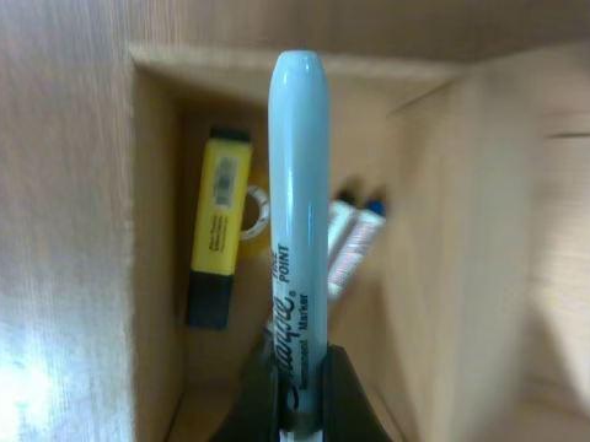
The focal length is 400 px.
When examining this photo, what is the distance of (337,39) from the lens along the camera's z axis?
0.834 ft

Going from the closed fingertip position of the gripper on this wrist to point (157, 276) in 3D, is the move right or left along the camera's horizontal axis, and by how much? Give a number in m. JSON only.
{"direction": "left", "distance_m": 0.070}

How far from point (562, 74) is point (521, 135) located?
3.29 inches

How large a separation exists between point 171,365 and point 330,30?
8.88 inches

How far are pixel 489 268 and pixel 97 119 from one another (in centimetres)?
24.4

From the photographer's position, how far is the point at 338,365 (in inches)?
3.15

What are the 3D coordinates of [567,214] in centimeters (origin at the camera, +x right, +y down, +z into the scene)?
(18.0, -0.4, 25.8)

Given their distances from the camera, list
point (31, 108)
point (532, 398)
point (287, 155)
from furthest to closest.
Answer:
1. point (532, 398)
2. point (31, 108)
3. point (287, 155)

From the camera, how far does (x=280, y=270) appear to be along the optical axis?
7.8 cm

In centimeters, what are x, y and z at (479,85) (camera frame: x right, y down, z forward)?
(8.0, -5.8, 16.9)

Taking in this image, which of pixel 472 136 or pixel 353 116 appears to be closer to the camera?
pixel 472 136

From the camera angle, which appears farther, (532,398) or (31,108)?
(532,398)

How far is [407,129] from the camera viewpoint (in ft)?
0.760

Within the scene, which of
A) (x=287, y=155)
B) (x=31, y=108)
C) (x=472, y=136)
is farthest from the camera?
(x=31, y=108)

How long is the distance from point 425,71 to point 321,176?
0.382ft

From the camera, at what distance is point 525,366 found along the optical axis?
284 millimetres

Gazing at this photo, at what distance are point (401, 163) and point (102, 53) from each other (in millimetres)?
195

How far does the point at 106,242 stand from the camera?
0.255 metres

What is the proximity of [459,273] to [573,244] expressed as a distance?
135 mm

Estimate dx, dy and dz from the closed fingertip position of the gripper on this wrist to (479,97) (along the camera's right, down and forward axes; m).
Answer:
(0.078, -0.088, 0.075)

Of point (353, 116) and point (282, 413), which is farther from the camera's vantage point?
point (353, 116)

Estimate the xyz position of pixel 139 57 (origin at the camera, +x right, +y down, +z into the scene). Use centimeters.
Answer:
(-6.1, -6.4, 15.6)

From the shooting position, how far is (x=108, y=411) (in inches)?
10.46

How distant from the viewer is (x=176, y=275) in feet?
0.780

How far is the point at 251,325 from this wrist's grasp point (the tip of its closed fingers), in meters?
0.176

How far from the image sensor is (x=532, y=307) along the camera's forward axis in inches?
10.92

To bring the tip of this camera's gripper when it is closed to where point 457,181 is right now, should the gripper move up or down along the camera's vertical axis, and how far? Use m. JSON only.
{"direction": "up", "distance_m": 0.052}
